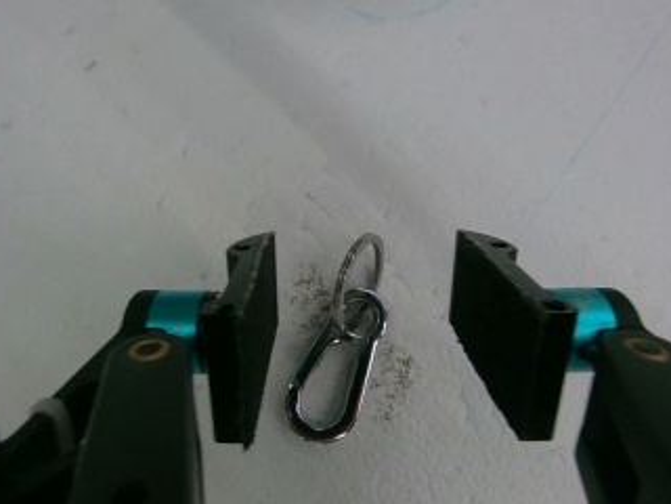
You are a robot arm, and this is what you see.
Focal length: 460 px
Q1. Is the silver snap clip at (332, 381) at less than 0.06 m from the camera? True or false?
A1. False

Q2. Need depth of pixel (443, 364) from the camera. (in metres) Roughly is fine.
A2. Looks like 0.15 m.

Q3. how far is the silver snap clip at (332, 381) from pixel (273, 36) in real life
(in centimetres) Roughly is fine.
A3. Straight line: 12 cm.

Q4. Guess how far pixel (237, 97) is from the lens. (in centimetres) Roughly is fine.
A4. Its depth is about 15 cm.

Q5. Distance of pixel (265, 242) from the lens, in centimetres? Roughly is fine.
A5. Around 10 cm.

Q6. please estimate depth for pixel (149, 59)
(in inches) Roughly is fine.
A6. About 6 in from the camera.

